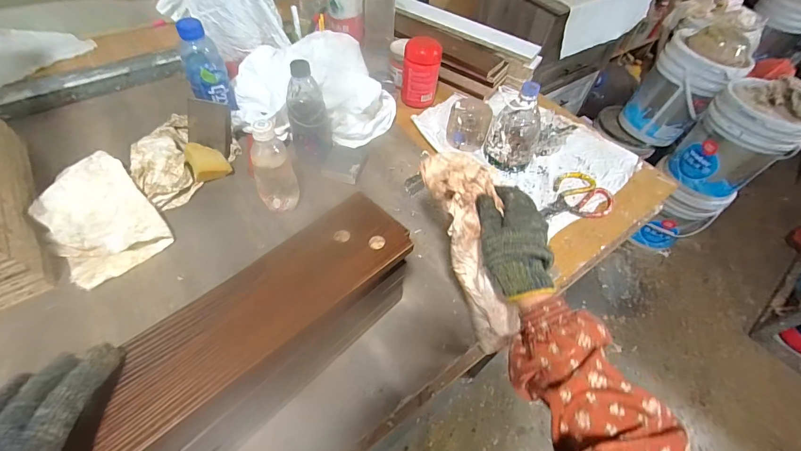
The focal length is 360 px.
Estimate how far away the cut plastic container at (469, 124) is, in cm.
76.9
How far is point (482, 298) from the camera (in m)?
0.443
